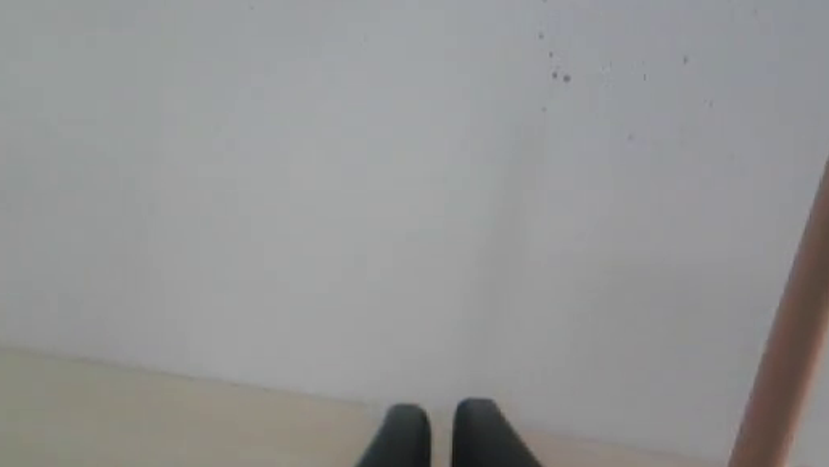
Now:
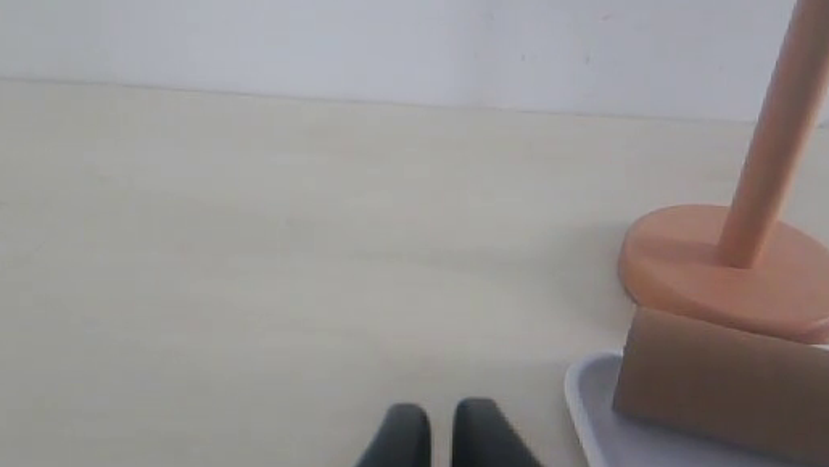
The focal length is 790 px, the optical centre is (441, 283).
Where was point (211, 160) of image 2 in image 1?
[213, 453]
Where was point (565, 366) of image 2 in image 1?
out of view
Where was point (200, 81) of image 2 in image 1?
[214, 371]
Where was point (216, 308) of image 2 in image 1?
out of view
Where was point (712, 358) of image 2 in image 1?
out of view
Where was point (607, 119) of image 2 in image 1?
[585, 442]
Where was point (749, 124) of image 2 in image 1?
[716, 461]
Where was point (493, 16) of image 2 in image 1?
[486, 343]
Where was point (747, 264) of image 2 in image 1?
out of view
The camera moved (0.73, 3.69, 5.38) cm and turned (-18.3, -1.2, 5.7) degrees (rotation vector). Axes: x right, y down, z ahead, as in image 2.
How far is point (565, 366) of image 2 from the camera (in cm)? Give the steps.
Same point in image 1: out of view, so can't triangulate
Estimated depth ≈ 40.7 cm
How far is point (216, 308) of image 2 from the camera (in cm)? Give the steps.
Same point in image 1: out of view, so can't triangulate
Estimated depth ≈ 43.1 cm
